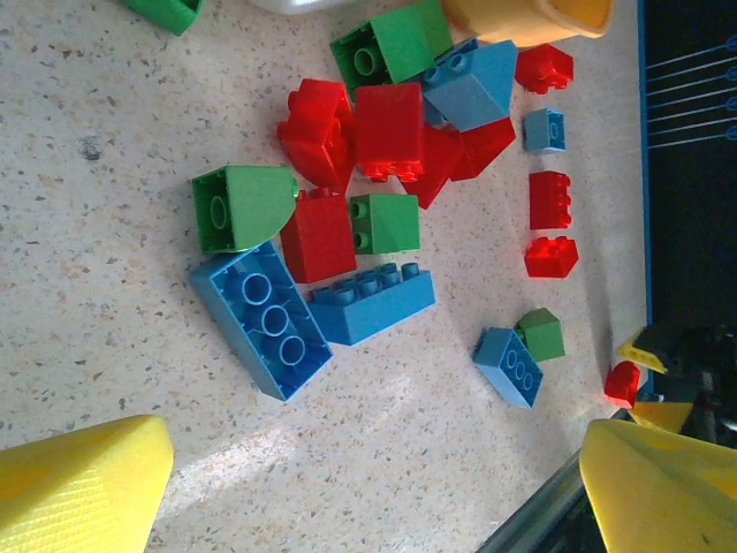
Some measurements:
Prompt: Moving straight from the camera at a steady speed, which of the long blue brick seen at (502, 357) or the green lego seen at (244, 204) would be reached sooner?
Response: the green lego

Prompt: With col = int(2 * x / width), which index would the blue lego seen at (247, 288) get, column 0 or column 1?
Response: column 0

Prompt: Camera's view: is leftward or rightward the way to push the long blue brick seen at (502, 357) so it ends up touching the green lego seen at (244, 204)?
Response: leftward

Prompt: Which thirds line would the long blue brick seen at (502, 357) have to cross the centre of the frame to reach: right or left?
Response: left

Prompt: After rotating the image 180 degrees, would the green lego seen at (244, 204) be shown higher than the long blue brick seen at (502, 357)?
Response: no

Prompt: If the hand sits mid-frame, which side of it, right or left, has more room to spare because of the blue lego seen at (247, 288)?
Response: right

